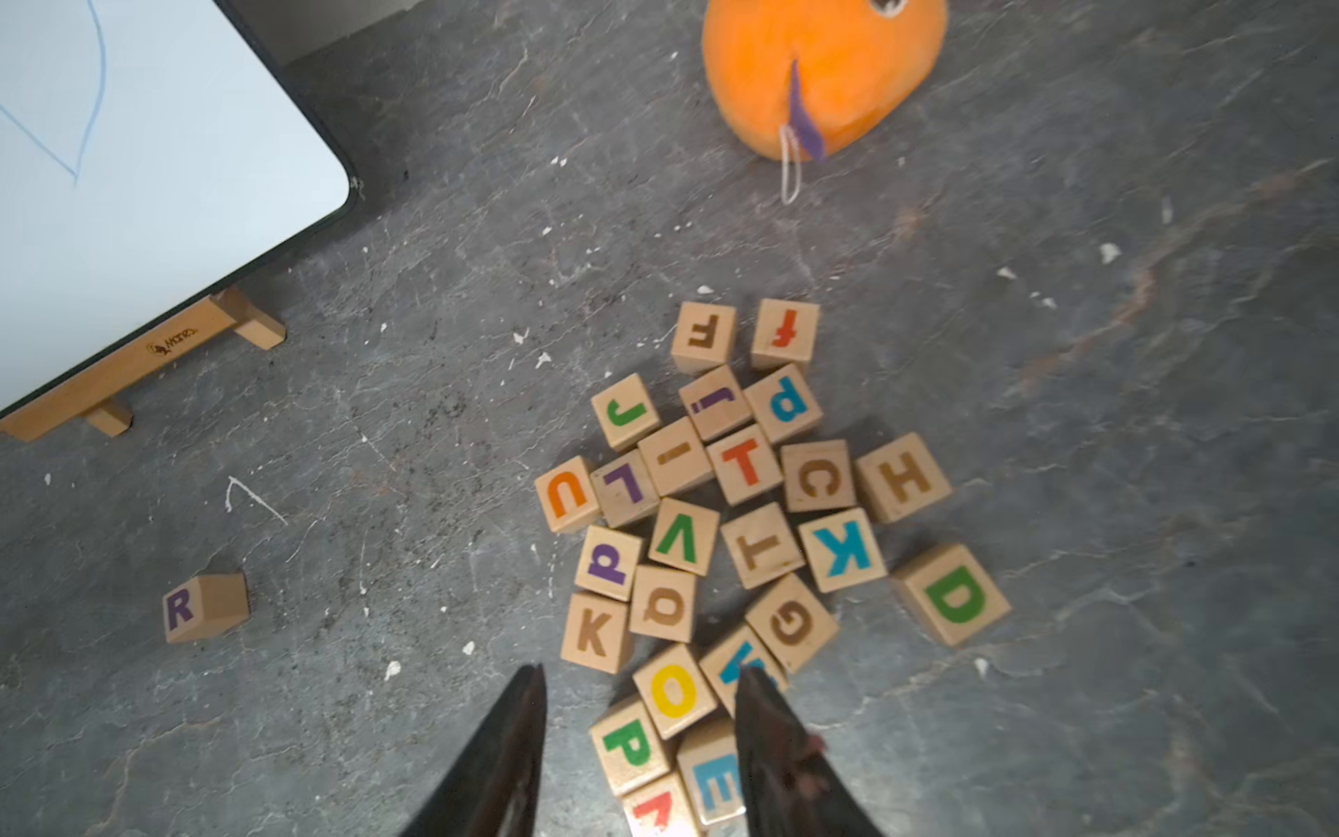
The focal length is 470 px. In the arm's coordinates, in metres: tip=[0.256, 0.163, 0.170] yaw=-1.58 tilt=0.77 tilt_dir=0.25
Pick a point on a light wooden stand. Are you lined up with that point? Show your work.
Light wooden stand: pixel (225, 312)
Going straight down, the gripper lands at: (724, 609)
Gap right in the image ≈ -0.316 m
Gap up in the image ≈ 0.168 m
Image right, in the arm's axes = (cos(yaw), sin(yaw)) = (cos(-1.58), sin(-1.58)) = (-0.009, -1.000)
Image up, in the arm's axes = (-sin(yaw), cos(yaw)) = (1.000, -0.009)
Move = gap right × image right + gap up × image up = -0.316 × (-0.009, -1.000) + 0.168 × (1.000, -0.009) = (0.171, 0.314) m
Target = tip + move = (0.256, 0.163) + (0.171, 0.314) = (0.427, 0.477) m
Distance to move = √(0.171² + 0.314²) = 0.358 m
Lined up (within 0.02 m)? 0.358 ≥ 0.02, so no
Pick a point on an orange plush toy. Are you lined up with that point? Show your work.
Orange plush toy: pixel (811, 65)
Going straight down, the gripper lands at: (724, 609)
Gap right in the image ≈ 0.056 m
Gap up in the image ≈ 0.231 m
Image right, in the arm's axes = (cos(yaw), sin(yaw)) = (cos(-1.58), sin(-1.58)) = (-0.009, -1.000)
Image up, in the arm's axes = (-sin(yaw), cos(yaw)) = (1.000, -0.009)
Move = gap right × image right + gap up × image up = 0.056 × (-0.009, -1.000) + 0.231 × (1.000, -0.009) = (0.230, -0.058) m
Target = tip + move = (0.256, 0.163) + (0.230, -0.058) = (0.486, 0.105) m
Distance to move = √(0.230² + (-0.058)²) = 0.237 m
Lined up (within 0.02 m)? 0.237 ≥ 0.02, so no
